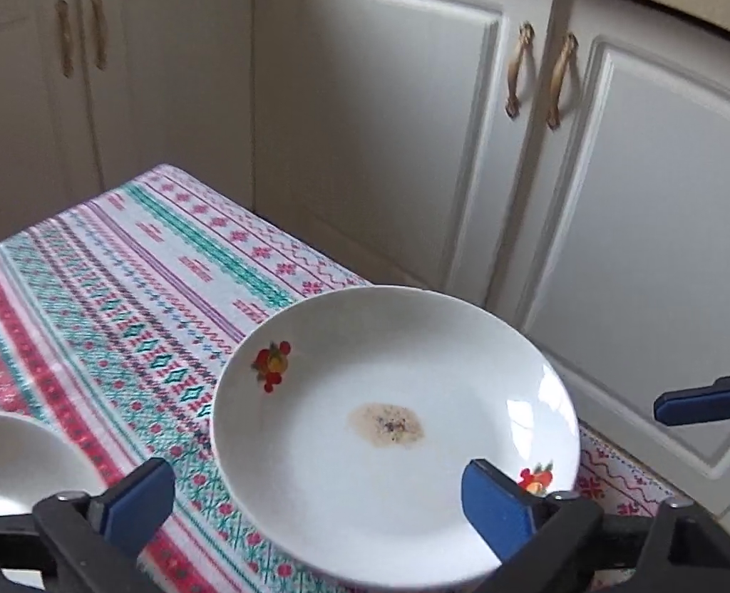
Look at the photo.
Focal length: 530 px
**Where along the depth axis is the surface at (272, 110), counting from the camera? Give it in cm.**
110.0

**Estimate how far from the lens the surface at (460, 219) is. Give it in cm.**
88.9

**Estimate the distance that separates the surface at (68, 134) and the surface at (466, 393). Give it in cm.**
87.6

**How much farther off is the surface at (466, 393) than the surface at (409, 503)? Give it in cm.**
5.3

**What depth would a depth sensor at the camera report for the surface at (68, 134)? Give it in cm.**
83.4

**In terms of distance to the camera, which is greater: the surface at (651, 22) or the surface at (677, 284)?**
surface at (677, 284)

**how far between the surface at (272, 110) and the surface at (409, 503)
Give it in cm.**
101.4

